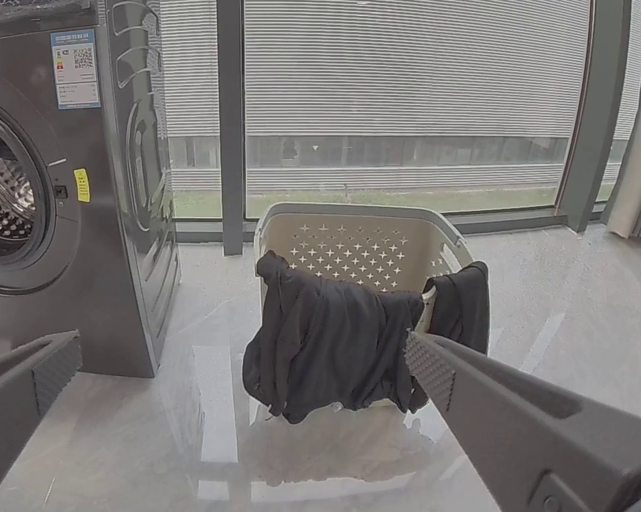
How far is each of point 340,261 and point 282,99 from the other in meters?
0.569

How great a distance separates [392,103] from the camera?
3.646 ft

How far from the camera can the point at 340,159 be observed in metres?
1.188

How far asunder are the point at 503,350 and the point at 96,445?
938mm

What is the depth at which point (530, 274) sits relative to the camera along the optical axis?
117.9 centimetres

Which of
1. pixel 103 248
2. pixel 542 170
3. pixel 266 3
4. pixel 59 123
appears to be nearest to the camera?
pixel 59 123

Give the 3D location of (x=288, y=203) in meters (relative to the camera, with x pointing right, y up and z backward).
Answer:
(-0.065, 0.108, -0.722)

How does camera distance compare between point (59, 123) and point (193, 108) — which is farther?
point (193, 108)

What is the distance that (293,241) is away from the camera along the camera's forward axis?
2.539 feet

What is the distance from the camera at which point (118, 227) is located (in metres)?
0.481

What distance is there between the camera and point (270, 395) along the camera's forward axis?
56.3 centimetres

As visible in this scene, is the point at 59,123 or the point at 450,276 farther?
the point at 450,276

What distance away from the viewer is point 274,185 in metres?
1.191

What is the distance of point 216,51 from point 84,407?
3.286 feet

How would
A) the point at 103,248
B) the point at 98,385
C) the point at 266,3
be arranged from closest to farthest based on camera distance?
1. the point at 103,248
2. the point at 98,385
3. the point at 266,3

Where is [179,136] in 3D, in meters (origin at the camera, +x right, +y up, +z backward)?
(-0.449, 0.378, -1.015)

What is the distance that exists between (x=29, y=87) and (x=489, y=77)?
1.366m

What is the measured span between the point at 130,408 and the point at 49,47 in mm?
686

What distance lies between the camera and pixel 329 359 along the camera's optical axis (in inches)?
22.01

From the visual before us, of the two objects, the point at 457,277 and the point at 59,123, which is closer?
the point at 59,123

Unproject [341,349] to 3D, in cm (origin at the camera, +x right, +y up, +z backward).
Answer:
(3.5, -14.3, -55.4)

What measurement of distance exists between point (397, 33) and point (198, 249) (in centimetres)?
97.9

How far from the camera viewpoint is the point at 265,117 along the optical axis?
1048 mm
